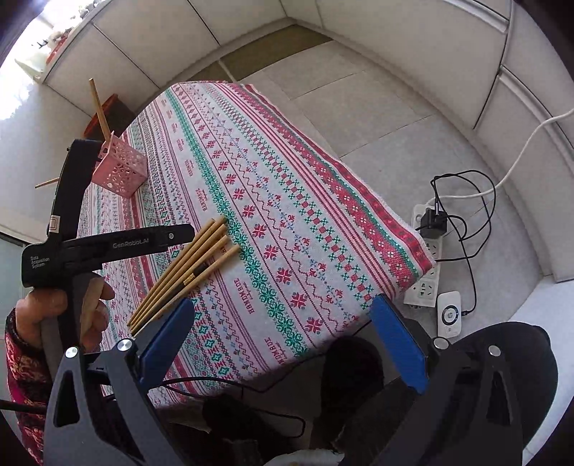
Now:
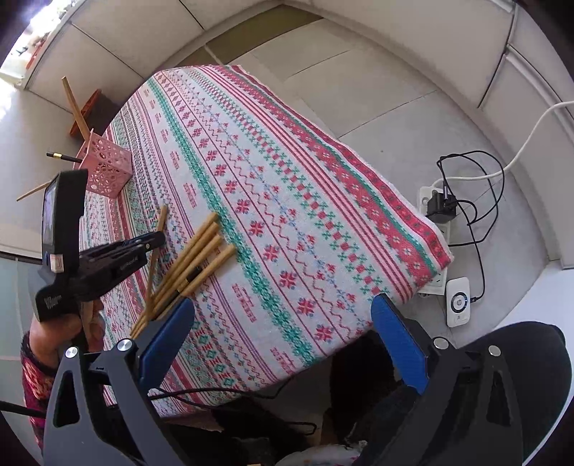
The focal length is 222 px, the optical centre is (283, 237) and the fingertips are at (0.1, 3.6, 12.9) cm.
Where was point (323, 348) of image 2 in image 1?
[312, 340]
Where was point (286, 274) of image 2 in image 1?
[283, 271]
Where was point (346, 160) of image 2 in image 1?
[341, 175]
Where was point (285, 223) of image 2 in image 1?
[285, 227]
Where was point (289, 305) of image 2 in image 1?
[284, 299]
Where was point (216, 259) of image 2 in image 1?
[222, 257]
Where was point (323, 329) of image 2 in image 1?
[313, 322]
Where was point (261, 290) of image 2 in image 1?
[260, 284]
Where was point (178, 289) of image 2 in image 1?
[184, 282]
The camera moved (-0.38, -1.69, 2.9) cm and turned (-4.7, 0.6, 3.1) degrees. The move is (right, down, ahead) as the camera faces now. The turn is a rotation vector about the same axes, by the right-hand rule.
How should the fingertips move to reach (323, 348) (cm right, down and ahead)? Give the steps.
Same point in image 1: (312, 340)
Lens distortion: too large to triangulate
Depth by eye ≈ 17.5 cm
Right of the camera ≈ 3.5 cm
Down from the camera ≈ 9.8 cm
From the fingertips = (right, down, depth) − fingertips = (3.5, 9.8, 17.5) − (0.1, 3.6, 12.9) = (3.4, 6.2, 4.6) cm
Between the fingers? no
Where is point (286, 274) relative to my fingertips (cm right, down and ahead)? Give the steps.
Same point in image 1: (283, 271)
Lens distortion: small
With the camera's turn undone = (283, 271) rotated by (4.7, -0.6, -3.1) degrees = (282, 253)
Parallax in y = 253 − 274 = -21 px
Pixels from centre = 253 − 237 = 16 px
Depth = (focal length × move down − pixels from centre × move ahead) ÷ parallax = (222 × (-1.69) − 16 × 2.9) ÷ (-21) = (-375.18 − 46.4) ÷ (-21) = -421.58 ÷ (-21) = 20.1 cm
Right of the camera = (x − centre x) × depth ÷ focal length = (286 − 283) × 20.1 ÷ 222 = 0.3 cm
Down from the camera = (y − centre y) × depth ÷ focal length = (274 − 237) × 20.1 ÷ 222 = 3.4 cm
From the fingertips = (right, down, depth) − fingertips = (0.3, 3.4, 20.1) − (0.1, 3.6, 12.9) = (0.2, -0.2, 7.2) cm
Between the fingers? no
